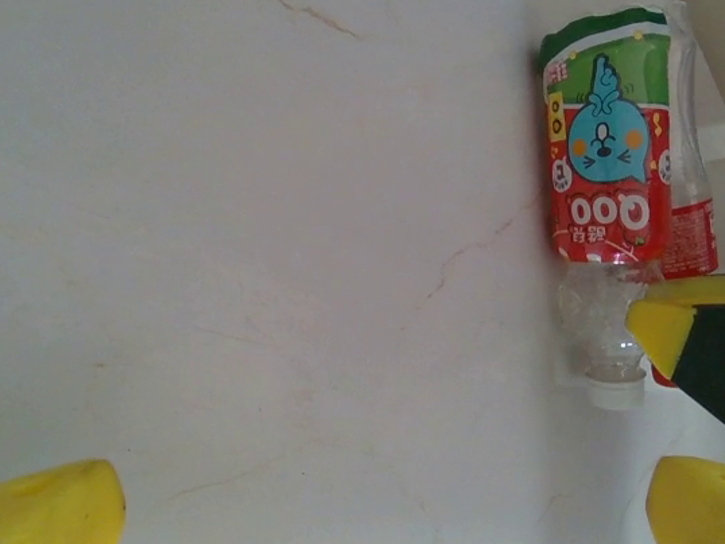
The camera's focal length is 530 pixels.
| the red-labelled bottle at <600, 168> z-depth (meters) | 0.257 |
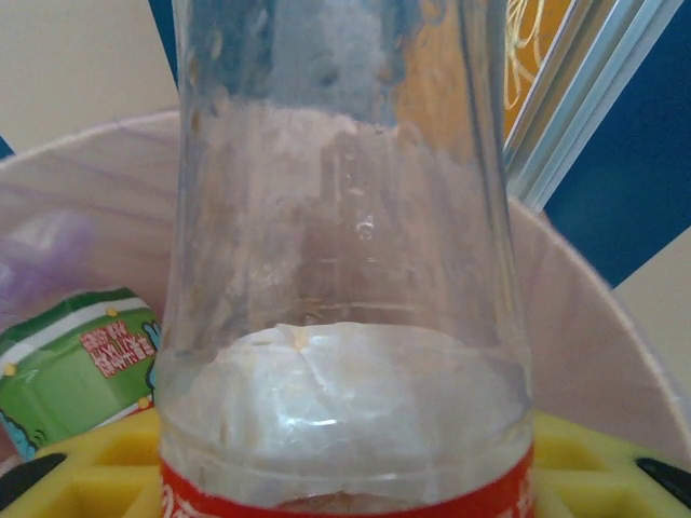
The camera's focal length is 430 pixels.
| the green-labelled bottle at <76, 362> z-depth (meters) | 0.143 |
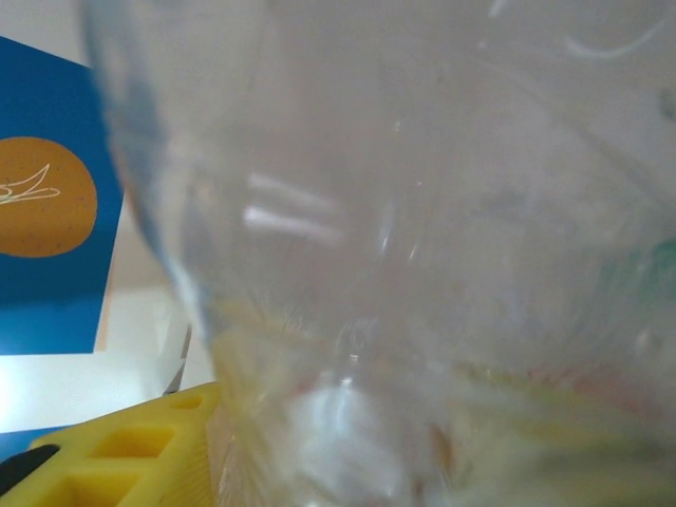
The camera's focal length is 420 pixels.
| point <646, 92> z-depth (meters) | 0.222 |
